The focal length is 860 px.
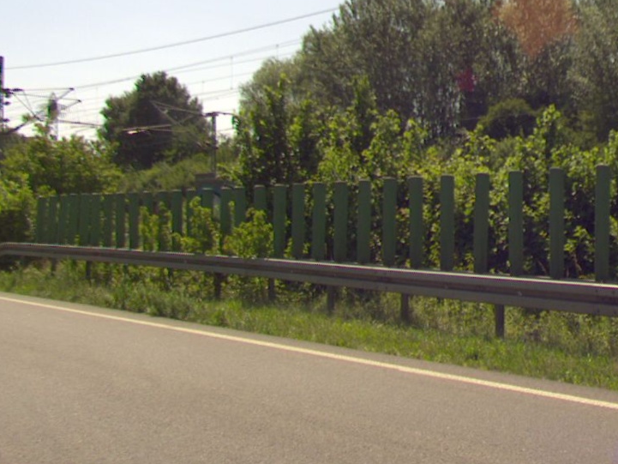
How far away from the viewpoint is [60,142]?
3026 centimetres

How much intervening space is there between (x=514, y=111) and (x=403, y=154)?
3188 centimetres

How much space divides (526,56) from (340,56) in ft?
53.1

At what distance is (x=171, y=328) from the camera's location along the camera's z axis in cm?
1184

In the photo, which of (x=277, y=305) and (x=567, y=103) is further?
(x=567, y=103)

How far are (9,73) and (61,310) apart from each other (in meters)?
32.5

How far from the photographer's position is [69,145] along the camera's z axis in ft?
95.7

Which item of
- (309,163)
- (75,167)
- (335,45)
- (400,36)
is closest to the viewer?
(309,163)

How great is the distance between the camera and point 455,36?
53.1 metres

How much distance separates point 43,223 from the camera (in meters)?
24.4

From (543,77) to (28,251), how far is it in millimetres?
37769

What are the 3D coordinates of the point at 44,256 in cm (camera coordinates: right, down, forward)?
(-631, 54, 2296)

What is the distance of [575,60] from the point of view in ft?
149

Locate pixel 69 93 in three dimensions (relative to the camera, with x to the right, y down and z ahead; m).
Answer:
(-12.89, -7.56, 51.23)

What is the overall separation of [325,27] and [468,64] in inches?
524

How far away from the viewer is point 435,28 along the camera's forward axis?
180ft

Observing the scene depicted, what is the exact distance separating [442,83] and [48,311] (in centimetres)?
4489

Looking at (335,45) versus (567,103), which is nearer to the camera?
(567,103)

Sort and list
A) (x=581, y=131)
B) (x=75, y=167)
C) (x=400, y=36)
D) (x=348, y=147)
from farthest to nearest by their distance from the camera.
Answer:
(x=400, y=36) → (x=581, y=131) → (x=75, y=167) → (x=348, y=147)

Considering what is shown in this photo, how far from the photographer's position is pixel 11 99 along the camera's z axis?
50786 mm

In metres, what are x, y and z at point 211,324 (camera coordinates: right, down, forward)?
(-1.22, 1.18, 11.89)

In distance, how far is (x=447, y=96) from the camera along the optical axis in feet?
183

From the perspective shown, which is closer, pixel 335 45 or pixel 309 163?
pixel 309 163
